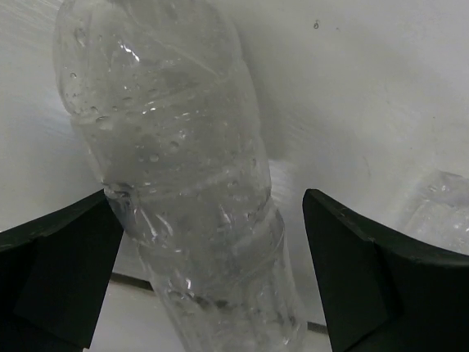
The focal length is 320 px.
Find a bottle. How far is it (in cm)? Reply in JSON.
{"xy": [155, 82], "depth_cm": 11.2}
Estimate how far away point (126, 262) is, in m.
0.17
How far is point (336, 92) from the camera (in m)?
0.16
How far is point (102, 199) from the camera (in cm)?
12.4
